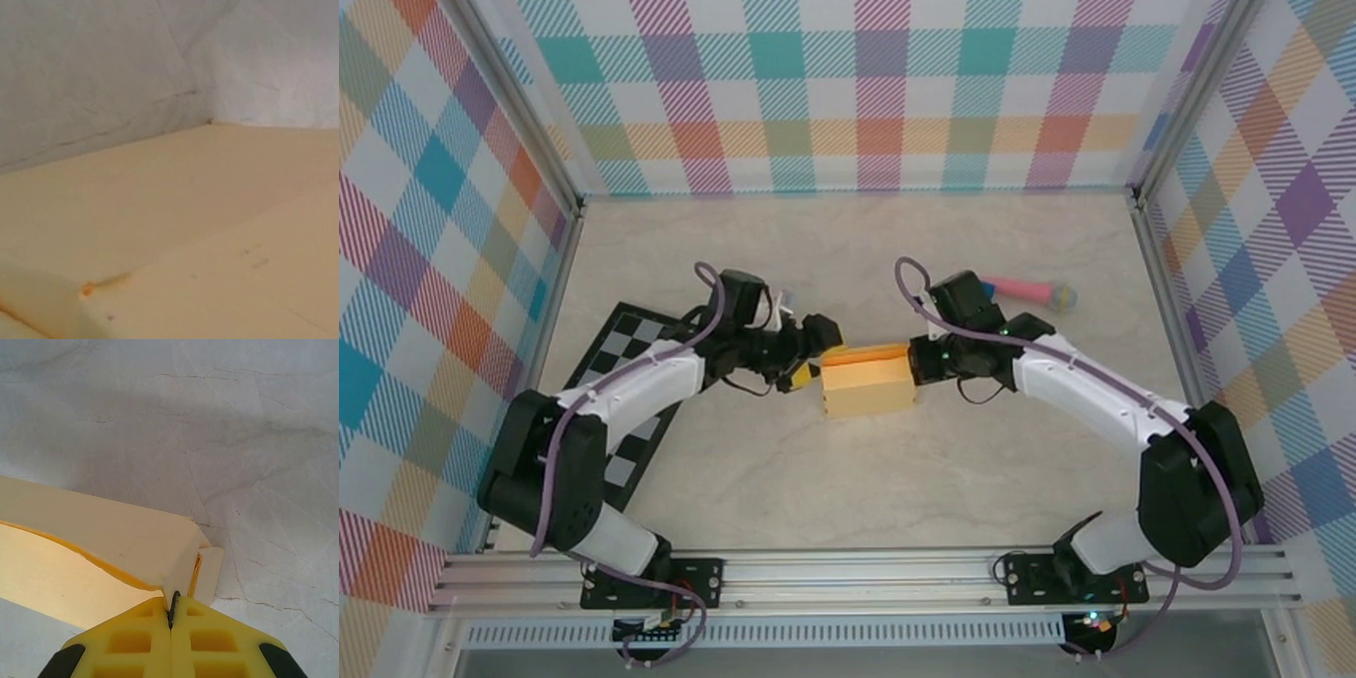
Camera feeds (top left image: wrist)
front-most of the point at x=236, y=206, the box at x=253, y=290: box at x=253, y=290
farther-by the point at x=112, y=133 vs the point at x=178, y=176 (centimetres): 4.3
straight-line distance the box at x=253, y=290 to the point at x=33, y=236 (centimetres): 5.3
range to the point at x=33, y=236 (centimetres): 13.8
camera depth of the point at x=35, y=318 (centimetres): 11.5
the point at x=199, y=163 range from camera (centimetres): 19.0
depth to the point at x=30, y=14 (centimetres): 18.5
the point at x=199, y=163 → the point at x=35, y=318 length (centimetres): 8.8
